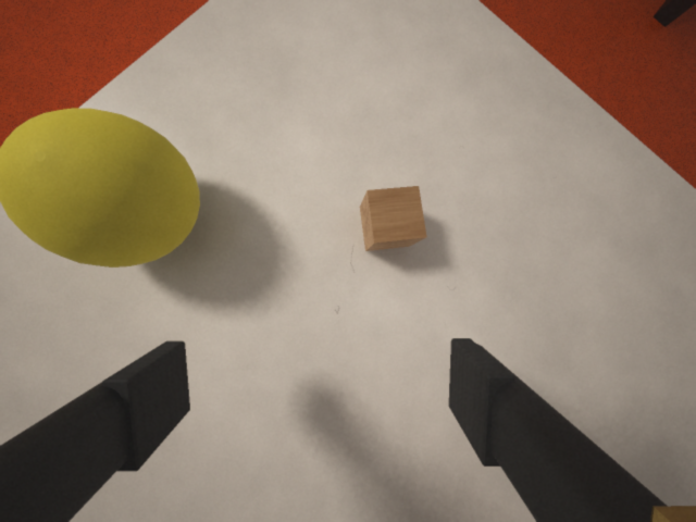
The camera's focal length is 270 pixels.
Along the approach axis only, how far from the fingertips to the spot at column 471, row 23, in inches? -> 4.6 inches along the approach axis.
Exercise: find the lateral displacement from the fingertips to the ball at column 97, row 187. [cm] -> 7.7 centimeters left, approximately.
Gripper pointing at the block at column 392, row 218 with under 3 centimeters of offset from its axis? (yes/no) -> no
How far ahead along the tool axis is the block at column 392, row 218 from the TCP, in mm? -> About 48 millimeters.
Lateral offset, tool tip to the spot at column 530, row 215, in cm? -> 13.0 centimeters right, approximately.
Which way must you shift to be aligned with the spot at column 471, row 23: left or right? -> Right.
